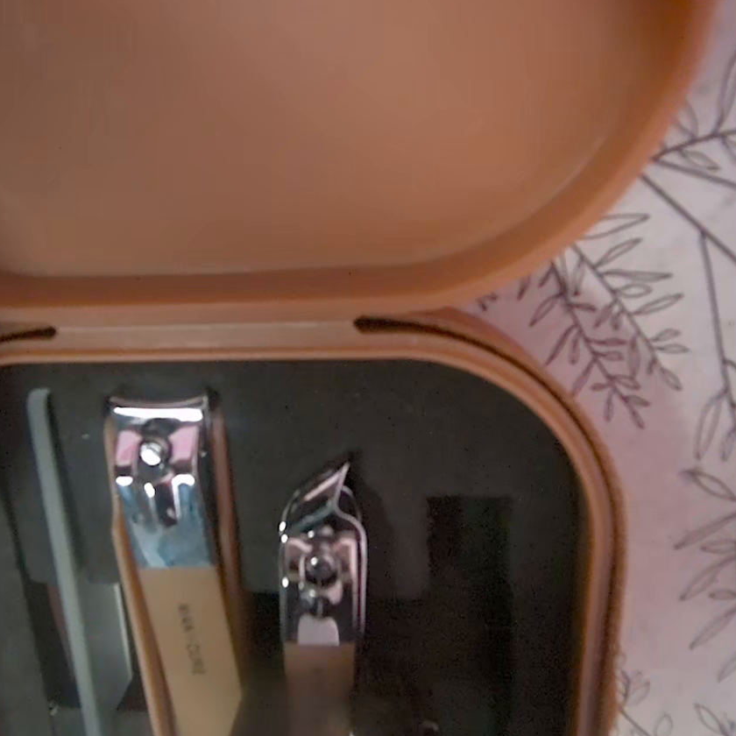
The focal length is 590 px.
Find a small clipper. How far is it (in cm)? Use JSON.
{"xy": [324, 543], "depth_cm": 8.7}
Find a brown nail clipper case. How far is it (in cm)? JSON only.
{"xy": [201, 112], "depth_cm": 7.4}
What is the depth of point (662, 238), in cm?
8.5
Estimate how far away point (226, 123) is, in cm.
7.4
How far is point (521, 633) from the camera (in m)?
0.089
